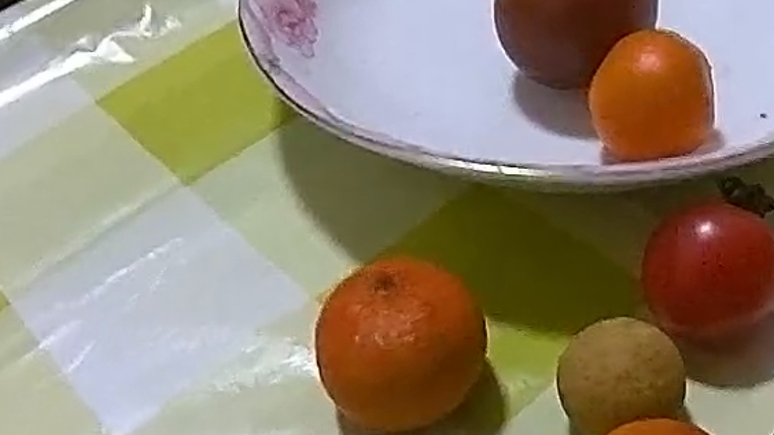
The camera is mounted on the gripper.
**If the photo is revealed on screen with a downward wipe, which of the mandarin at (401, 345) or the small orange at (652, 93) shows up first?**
The small orange.

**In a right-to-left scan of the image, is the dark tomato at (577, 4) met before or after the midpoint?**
Before.

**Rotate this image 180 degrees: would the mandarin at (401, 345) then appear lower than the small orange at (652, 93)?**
No.

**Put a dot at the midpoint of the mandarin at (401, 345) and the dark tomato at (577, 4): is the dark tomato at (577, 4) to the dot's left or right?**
Right.

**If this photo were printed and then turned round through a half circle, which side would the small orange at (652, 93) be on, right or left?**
Left.

